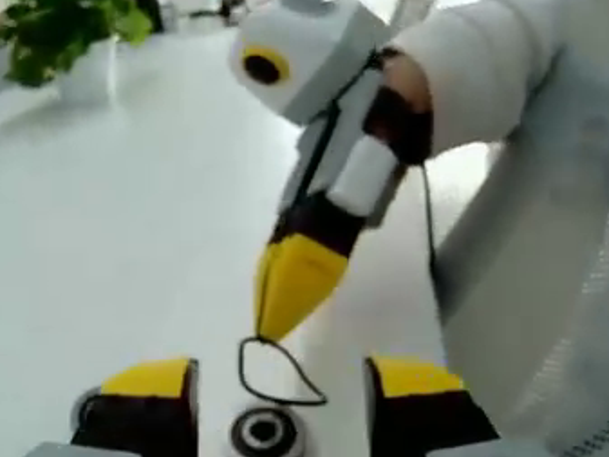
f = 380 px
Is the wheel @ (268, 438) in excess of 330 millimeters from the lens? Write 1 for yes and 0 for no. 0
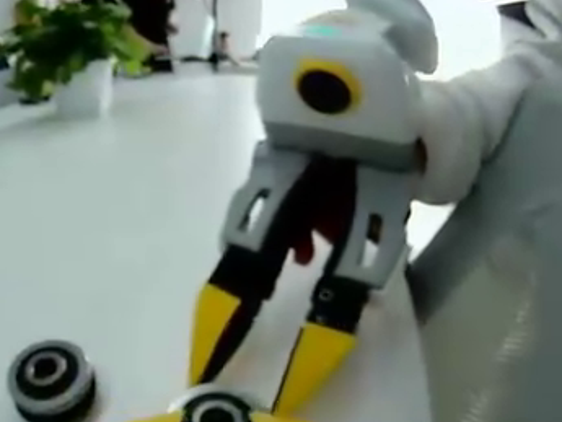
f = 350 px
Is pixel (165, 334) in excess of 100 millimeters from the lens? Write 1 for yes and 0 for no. 1
